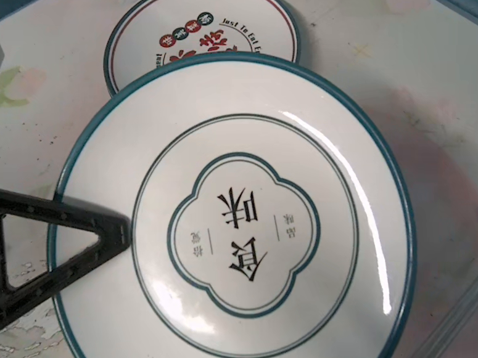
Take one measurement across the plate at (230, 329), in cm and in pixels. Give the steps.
True size ≈ 14.6 cm
Edges: (125, 252), (413, 251)
Apparent size = √((413 - 125)² + (252 - 251)²) = 288 px
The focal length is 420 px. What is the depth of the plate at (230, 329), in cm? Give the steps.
Distance from the camera = focal length × true size / apparent size = 420 × 14.6 / 288 = 21.3 cm
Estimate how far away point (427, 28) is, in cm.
45.5
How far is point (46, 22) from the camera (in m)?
0.508
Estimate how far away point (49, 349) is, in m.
0.319
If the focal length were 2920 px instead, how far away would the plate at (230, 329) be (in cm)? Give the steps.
Distance from the camera = focal length × true size / apparent size = 2920 × 14.6 / 288 = 148.0 cm
